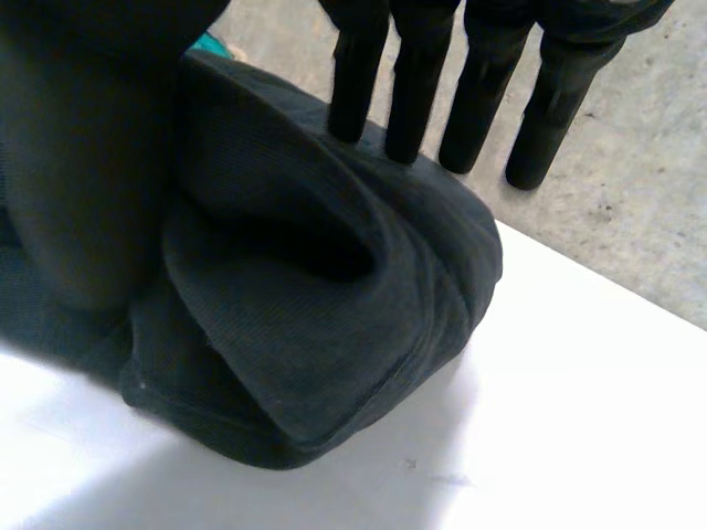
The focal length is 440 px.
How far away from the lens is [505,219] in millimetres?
607

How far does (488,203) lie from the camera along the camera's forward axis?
2.018ft
